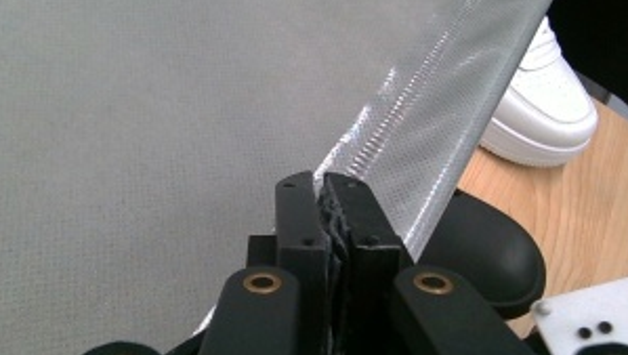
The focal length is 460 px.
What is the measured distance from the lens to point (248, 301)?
0.070 meters

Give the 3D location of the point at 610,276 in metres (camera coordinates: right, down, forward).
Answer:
(0.246, 0.083, 0.397)

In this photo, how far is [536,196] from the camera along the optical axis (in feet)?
1.365

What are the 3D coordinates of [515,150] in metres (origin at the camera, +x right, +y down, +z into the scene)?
(0.171, -0.023, 0.408)

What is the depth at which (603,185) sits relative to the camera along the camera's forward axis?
1.471ft

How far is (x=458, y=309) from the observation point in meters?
0.068

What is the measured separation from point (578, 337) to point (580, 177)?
0.309 m

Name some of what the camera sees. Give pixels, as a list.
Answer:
- clear plastic rack cover (414,164)

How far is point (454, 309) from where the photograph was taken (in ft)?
0.222

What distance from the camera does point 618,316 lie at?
0.176 meters

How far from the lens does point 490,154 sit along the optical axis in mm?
424

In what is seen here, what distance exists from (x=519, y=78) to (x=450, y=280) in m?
0.360

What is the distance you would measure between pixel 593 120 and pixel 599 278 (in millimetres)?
131

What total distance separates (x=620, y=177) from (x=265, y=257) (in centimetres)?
47.8

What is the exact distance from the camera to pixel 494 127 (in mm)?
404
